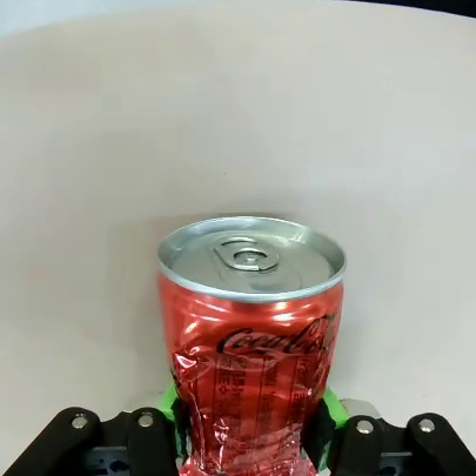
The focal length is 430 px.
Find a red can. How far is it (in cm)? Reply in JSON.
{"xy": [249, 357], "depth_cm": 11.1}
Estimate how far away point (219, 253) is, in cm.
12.2
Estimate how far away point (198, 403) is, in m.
0.122
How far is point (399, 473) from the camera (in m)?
0.098
